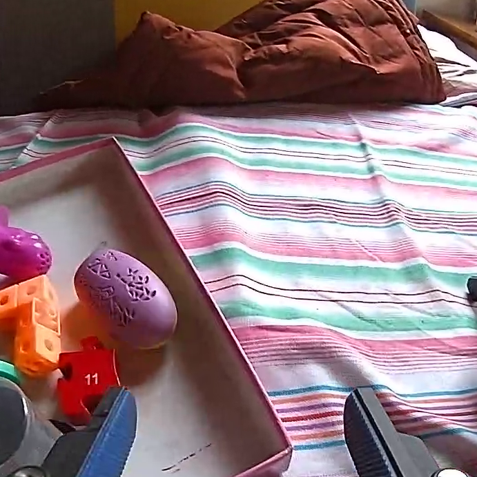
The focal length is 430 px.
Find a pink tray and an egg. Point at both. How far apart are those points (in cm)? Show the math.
Pink tray: at (212, 437), depth ≈ 19.3 cm
Egg: at (112, 281), depth ≈ 22.6 cm
Difference in the image plane ≈ 9.4 cm
Depth difference = 22.6 - 19.3 = 3.3 cm
Distance = sqrt(difference in the image plane^2 + depth difference^2) = sqrt(9.4^2 + 3.3^2) = 10.0 cm
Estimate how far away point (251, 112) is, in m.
0.442
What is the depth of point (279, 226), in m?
0.308
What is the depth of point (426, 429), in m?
0.192
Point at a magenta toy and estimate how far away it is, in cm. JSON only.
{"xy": [5, 250], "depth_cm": 23.7}
